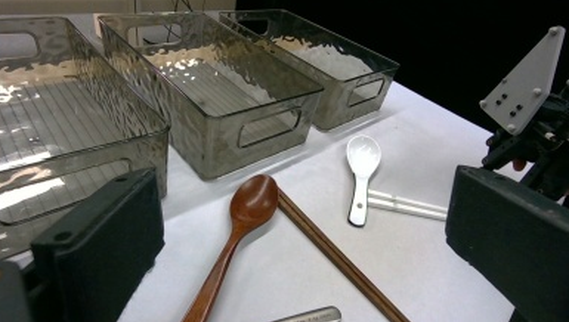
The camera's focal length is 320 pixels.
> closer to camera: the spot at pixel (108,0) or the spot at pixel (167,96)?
the spot at pixel (167,96)
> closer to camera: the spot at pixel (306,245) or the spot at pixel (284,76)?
the spot at pixel (306,245)
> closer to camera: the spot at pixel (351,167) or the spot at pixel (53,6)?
the spot at pixel (351,167)
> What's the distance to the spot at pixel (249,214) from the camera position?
27.6 cm
